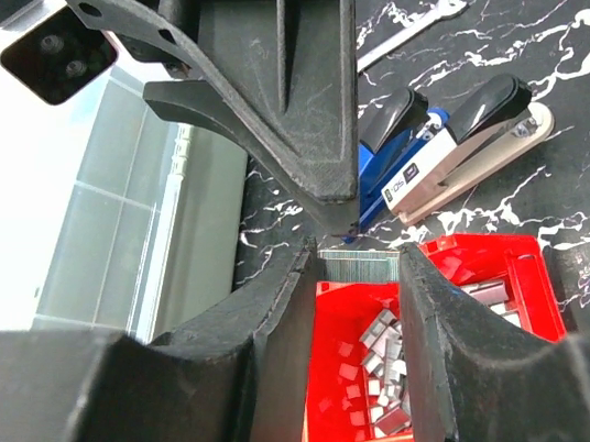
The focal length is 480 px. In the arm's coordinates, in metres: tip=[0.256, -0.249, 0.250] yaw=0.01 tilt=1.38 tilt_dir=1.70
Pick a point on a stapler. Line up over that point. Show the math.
Stapler: at (488, 134)
Spot straight below the gripper: (356, 250)
Error right in the picture ≈ -0.006 m (measured in the arm's xy plane; from this camera angle, the point appears right of the landing spot)
Error up in the picture ≈ 0.155 m
Picture right, in the arm's axes = (cos(yaw), sin(yaw)) = (cos(0.01), sin(0.01)) = (1.000, 0.010)
Picture up, in the arm's axes = (-sin(yaw), cos(yaw)) = (-0.010, 1.000)
Move = error right × picture right + error up × picture up = -0.006 × (1.000, 0.010) + 0.155 × (-0.010, 1.000) = (-0.008, 0.155) m
New position = tip + move = (0.256, -0.249) + (-0.008, 0.155) = (0.248, -0.094) m
Distance to move = √((-0.008)² + 0.155²) = 0.155 m
Lined up before moving (within 0.02 m)? 0.155 ≥ 0.02, so no
